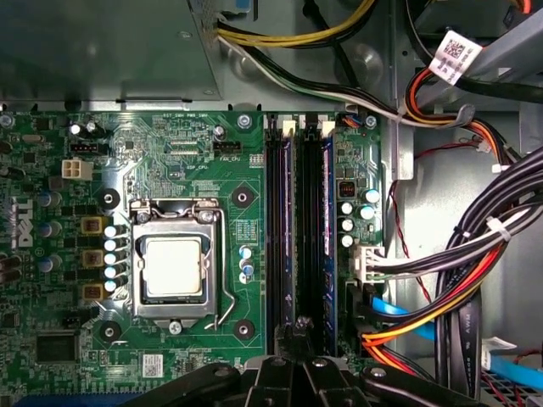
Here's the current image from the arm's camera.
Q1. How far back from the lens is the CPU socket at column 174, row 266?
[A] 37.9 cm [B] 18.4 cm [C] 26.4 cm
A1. [B] 18.4 cm

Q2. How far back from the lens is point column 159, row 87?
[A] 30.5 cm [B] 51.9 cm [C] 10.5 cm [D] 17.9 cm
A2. [D] 17.9 cm

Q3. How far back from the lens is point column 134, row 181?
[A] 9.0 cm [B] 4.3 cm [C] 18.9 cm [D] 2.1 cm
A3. [C] 18.9 cm

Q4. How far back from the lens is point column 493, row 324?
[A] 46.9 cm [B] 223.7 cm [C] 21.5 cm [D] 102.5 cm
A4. [C] 21.5 cm

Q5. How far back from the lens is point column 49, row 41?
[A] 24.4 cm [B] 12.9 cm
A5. [B] 12.9 cm

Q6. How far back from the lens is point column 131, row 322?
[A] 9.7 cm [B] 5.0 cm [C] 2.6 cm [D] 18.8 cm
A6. [D] 18.8 cm

